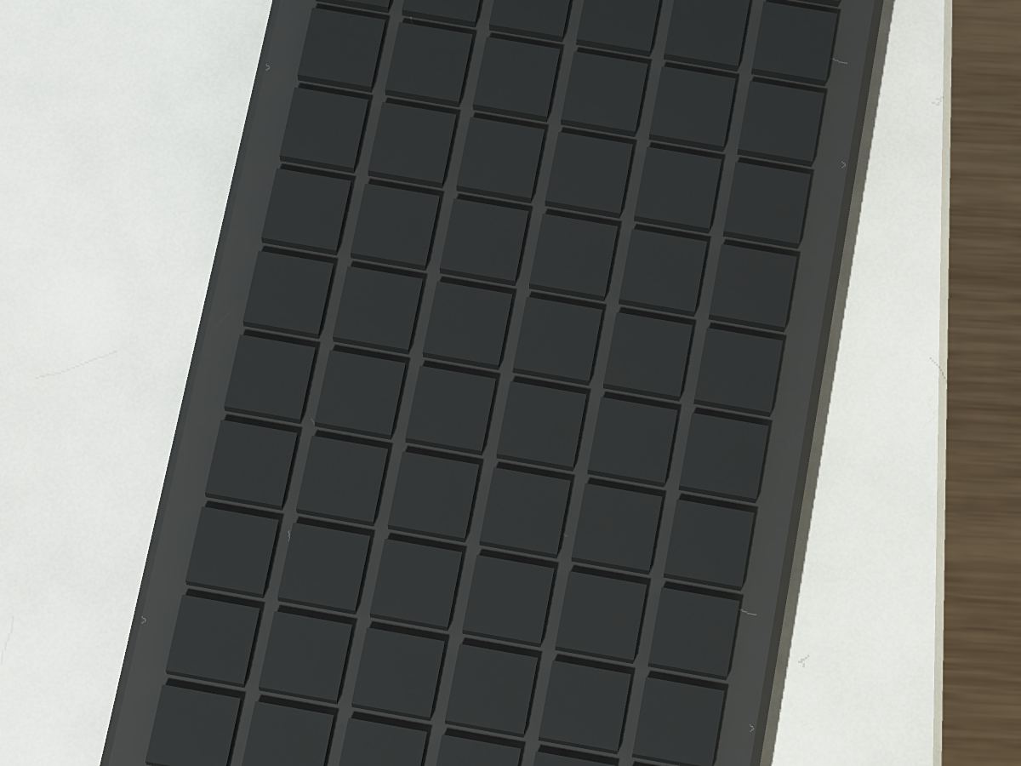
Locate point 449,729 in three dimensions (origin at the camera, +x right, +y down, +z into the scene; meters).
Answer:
(-0.012, 0.069, 0.712)

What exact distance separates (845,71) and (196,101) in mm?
141

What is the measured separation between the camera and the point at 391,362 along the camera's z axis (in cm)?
73.5

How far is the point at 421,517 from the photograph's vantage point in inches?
28.50

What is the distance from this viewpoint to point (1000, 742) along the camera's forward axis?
1597 millimetres

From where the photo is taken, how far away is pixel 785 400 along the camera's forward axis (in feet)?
2.414

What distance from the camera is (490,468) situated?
2.397ft

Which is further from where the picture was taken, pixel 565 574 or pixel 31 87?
pixel 31 87

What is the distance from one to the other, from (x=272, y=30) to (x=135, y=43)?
3.4cm

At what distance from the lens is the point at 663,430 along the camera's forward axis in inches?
28.76

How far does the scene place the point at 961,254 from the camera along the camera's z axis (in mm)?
1676

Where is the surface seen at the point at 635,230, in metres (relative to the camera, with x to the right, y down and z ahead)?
(0.026, -0.032, 0.745)

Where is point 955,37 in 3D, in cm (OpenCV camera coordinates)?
(21.4, -16.6, 171.3)

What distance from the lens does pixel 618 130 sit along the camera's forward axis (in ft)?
2.474

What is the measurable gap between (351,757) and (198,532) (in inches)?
2.22

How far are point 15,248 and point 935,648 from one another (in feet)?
0.698

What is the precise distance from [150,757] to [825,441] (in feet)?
0.514

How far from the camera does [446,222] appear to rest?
2.457 ft

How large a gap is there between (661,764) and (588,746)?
1.5 cm
